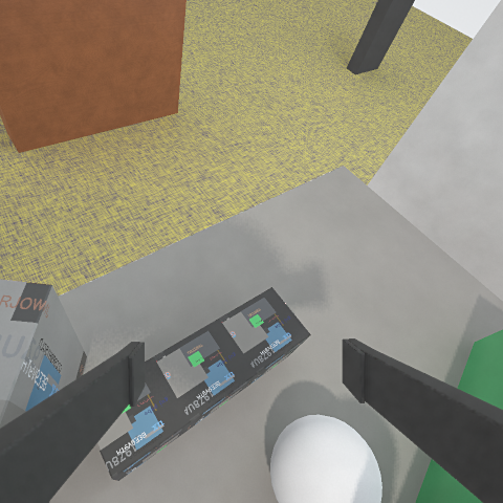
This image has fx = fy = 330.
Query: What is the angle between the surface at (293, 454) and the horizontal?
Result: 55°
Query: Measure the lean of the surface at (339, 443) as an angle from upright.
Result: 66°
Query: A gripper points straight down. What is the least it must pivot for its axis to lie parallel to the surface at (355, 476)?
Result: 81°
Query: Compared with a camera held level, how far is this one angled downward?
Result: 52°
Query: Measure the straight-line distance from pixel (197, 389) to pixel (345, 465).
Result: 9.3 centimetres
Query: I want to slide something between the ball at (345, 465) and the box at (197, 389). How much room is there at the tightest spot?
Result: 3.7 centimetres
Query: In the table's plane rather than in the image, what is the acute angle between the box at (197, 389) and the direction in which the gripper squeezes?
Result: 34°
